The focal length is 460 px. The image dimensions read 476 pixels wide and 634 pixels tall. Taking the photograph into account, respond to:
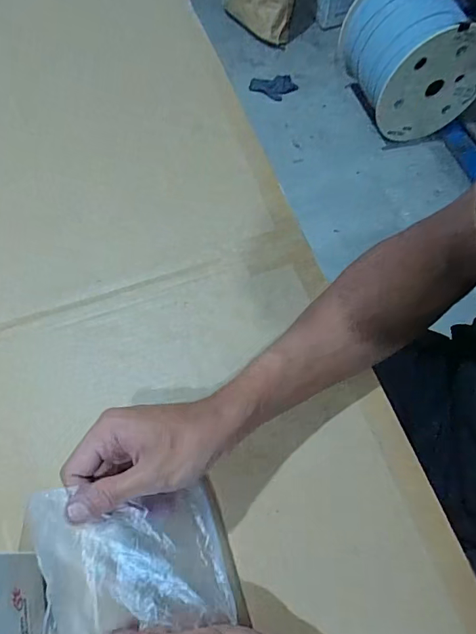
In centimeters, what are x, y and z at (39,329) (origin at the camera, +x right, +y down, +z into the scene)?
(-19.7, 1.5, 44.6)

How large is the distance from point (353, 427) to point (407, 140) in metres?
1.42

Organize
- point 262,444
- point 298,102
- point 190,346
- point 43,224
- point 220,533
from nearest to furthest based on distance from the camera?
point 220,533, point 262,444, point 190,346, point 43,224, point 298,102

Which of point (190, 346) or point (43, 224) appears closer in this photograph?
point (190, 346)

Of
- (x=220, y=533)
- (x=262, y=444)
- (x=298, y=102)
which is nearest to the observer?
(x=220, y=533)

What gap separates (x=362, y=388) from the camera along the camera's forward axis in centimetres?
39.9

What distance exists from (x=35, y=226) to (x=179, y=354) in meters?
0.22

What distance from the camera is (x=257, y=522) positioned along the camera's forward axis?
1.153ft

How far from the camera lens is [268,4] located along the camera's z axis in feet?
5.59

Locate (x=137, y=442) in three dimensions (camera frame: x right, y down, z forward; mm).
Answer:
(-68, 87, 301)

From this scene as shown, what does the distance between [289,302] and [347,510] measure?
0.20 m

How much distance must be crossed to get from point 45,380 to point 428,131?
1527 millimetres

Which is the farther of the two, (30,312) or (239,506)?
(30,312)

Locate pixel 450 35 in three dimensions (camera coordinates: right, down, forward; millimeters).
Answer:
(561, -736, 1318)

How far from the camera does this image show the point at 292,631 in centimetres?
31.3

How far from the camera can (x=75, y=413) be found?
0.40 meters

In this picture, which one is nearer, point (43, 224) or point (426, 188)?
point (43, 224)

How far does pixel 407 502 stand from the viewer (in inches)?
13.88

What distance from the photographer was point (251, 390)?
0.33m

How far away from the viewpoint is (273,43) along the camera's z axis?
1.81 metres

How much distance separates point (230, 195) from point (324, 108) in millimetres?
1335

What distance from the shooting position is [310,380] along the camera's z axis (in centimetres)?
35.4

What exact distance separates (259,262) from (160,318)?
0.377ft
